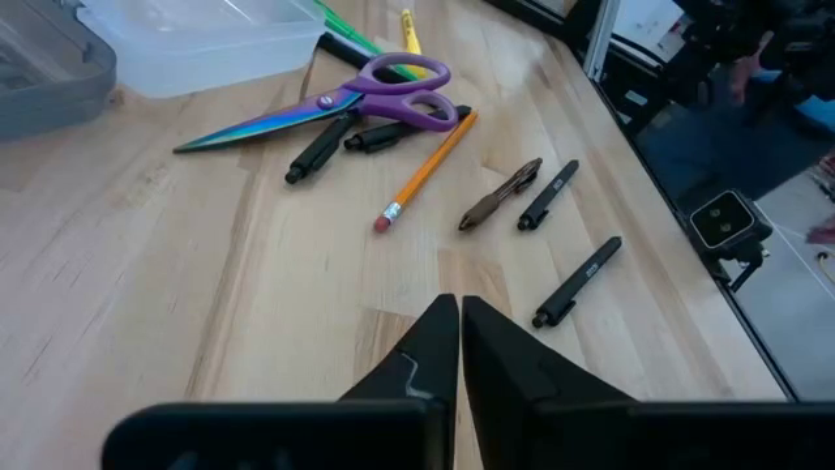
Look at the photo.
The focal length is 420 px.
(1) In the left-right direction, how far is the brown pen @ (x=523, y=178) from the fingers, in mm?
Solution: Right: 66 mm.
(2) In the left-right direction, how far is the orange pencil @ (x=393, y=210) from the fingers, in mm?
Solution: Left: 26 mm.
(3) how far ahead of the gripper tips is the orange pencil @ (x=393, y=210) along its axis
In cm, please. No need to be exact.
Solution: ~12 cm.
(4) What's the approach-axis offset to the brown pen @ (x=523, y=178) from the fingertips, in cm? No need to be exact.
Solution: ~22 cm.
